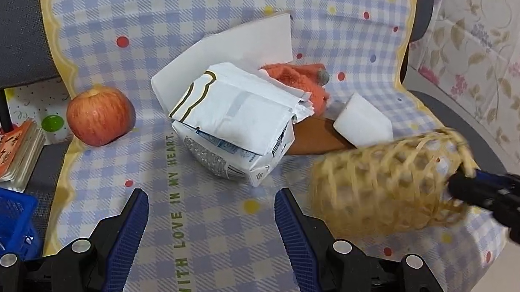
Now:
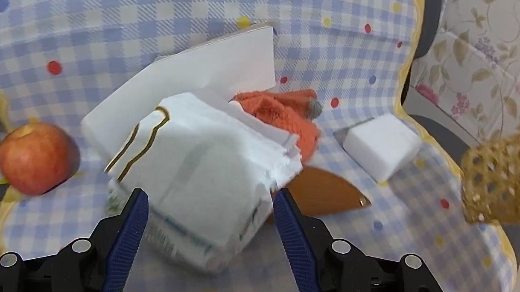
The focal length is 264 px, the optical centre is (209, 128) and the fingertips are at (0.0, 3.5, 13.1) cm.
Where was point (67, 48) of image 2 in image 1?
[135, 27]
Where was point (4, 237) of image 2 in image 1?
[71, 180]
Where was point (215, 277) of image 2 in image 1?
[255, 187]
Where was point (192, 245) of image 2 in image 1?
[240, 158]
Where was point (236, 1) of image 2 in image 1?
out of view
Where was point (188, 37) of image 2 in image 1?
[228, 21]
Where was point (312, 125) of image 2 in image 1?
[321, 89]
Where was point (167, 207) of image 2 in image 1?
[220, 135]
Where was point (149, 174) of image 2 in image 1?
[205, 115]
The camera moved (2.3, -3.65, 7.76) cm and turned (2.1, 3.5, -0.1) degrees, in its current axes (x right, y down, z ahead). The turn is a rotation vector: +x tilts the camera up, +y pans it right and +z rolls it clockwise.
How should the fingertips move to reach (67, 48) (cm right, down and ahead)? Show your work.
Match in image 1: (135, 27)
Lens distortion: too large to triangulate
Estimated depth ≈ 20.2 cm
Right of the camera ≈ -12.7 cm
Down from the camera ≈ -7.1 cm
From the fingertips = (right, down, depth) - fingertips = (-12.7, -7.1, 20.2) - (0.0, 3.5, 13.1) = (-12.7, -10.6, 7.1) cm
Between the fingers? no
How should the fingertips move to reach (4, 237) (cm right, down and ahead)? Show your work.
Match in image 1: (71, 180)
Lens distortion: too large to triangulate
Estimated depth ≈ 18.1 cm
Right of the camera ≈ -19.9 cm
Down from the camera ≈ 10.6 cm
From the fingertips = (right, down, depth) - fingertips = (-19.9, 10.6, 18.1) - (0.0, 3.5, 13.1) = (-19.9, 7.1, 5.0) cm
Between the fingers? no
